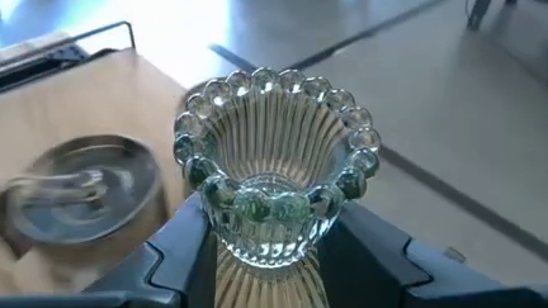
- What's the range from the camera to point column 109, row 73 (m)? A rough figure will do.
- 0.4 m
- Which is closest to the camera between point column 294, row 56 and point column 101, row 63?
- point column 101, row 63
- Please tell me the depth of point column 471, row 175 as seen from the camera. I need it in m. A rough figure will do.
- 1.7 m
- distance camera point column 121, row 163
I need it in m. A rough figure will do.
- 0.2 m
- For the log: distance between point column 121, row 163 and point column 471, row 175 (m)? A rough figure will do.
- 1.8 m
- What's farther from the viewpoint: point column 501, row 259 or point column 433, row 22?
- point column 433, row 22
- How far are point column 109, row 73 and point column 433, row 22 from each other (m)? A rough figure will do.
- 2.7 m
